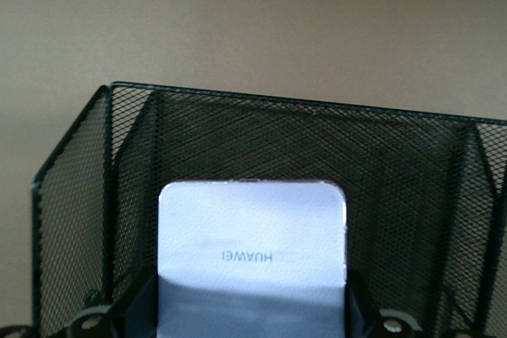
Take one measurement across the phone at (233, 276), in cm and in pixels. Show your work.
True size ~ 7.3 cm
Endpoints: (158, 276), (346, 276)
Apparent size = 346 - 158 = 188 px
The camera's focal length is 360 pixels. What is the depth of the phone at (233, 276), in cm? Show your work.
Distance = focal length * true size / apparent size = 360 * 7.3 / 188 = 14.0 cm
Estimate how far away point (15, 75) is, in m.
0.284
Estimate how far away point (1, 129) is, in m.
0.290
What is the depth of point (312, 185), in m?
0.137
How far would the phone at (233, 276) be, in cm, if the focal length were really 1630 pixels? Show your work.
Distance = focal length * true size / apparent size = 1630 * 7.3 / 188 = 63.3 cm
